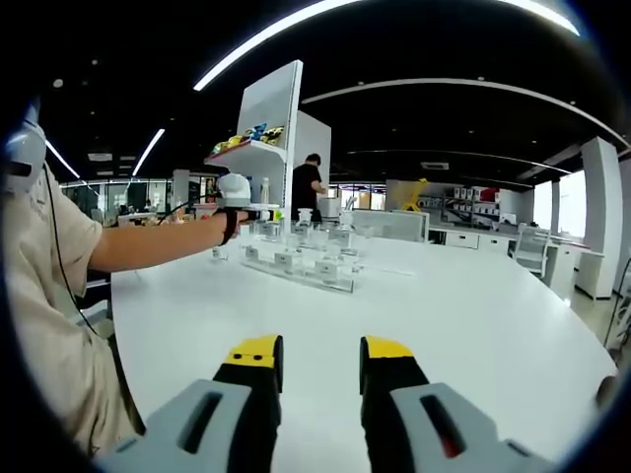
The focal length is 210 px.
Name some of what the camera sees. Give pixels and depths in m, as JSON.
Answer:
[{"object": "white display shelf", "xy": [270, 99], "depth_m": 1.344}, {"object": "desk", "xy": [473, 325], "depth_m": 0.246}]

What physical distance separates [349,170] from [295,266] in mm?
5537

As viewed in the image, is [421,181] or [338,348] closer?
[338,348]

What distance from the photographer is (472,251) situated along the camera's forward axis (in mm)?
835

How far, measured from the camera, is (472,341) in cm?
20.7

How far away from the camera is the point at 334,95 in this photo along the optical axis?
273.7 cm

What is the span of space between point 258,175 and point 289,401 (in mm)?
1454

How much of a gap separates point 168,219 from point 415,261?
1.515 m

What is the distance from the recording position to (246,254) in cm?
53.1

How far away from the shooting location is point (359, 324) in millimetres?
283

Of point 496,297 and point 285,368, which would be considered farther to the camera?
point 496,297

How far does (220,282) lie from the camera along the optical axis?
40.2cm

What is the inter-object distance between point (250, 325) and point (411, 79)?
3092 mm

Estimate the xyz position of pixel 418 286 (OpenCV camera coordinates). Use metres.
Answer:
(0.217, 0.113, 0.430)

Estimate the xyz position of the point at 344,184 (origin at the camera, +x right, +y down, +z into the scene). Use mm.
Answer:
(578, -1428, 5549)

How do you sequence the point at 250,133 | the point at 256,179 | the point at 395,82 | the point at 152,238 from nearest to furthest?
1. the point at 152,238
2. the point at 250,133
3. the point at 256,179
4. the point at 395,82

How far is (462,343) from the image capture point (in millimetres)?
209

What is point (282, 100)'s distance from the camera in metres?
1.266
